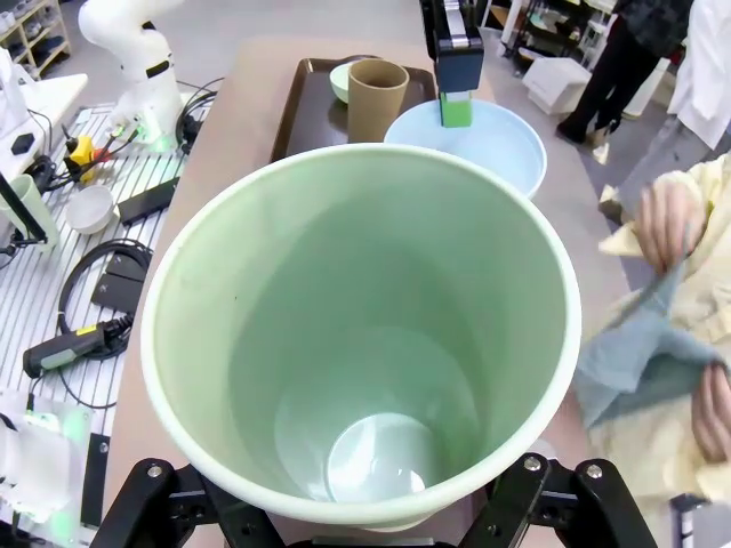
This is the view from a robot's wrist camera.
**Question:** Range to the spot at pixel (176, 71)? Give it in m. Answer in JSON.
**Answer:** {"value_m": 2.20}

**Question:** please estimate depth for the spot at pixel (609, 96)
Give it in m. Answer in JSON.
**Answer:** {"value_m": 1.98}

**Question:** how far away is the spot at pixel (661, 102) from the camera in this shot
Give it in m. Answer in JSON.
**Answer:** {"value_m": 2.93}

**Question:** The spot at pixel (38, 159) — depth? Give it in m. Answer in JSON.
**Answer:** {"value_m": 0.73}

